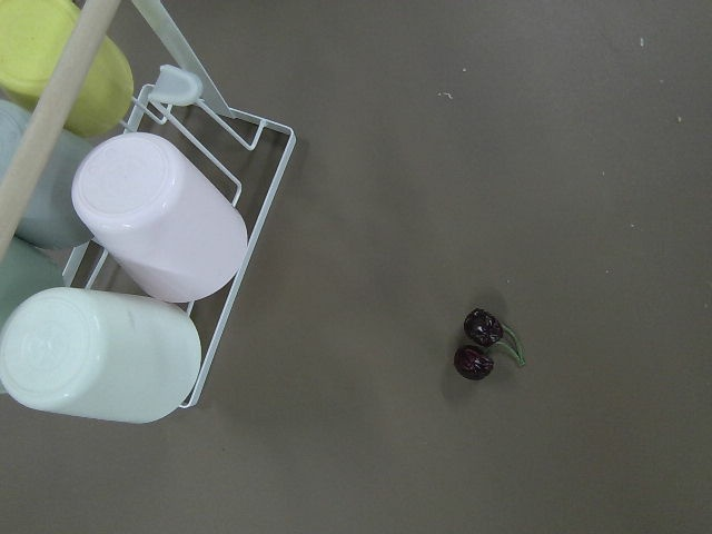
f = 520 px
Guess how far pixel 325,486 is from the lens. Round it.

Approx. 15 inches.

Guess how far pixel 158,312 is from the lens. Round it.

Approx. 11 inches.

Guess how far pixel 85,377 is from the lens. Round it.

Approx. 9 inches.

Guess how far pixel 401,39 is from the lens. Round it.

Approx. 17 inches.

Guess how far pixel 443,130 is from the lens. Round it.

Approx. 16 inches.

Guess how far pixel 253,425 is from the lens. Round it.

Approx. 15 inches.

